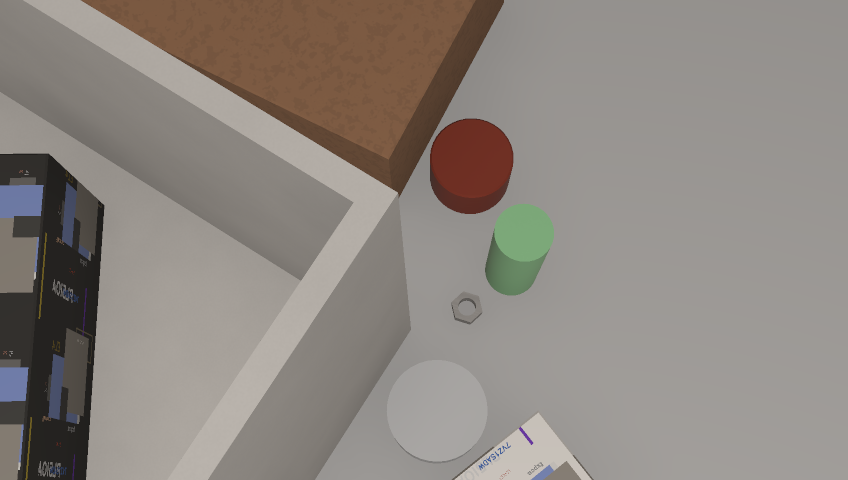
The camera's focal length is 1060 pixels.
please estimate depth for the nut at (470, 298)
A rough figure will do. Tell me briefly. Relative to the camera, the nut at (470, 298) sits at a depth of 49 centimetres.
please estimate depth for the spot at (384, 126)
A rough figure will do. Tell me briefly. Relative to the camera, the spot at (384, 126) sits at a depth of 44 centimetres.
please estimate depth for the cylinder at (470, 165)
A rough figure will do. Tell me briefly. Relative to the camera, the cylinder at (470, 165) sits at a depth of 48 centimetres.
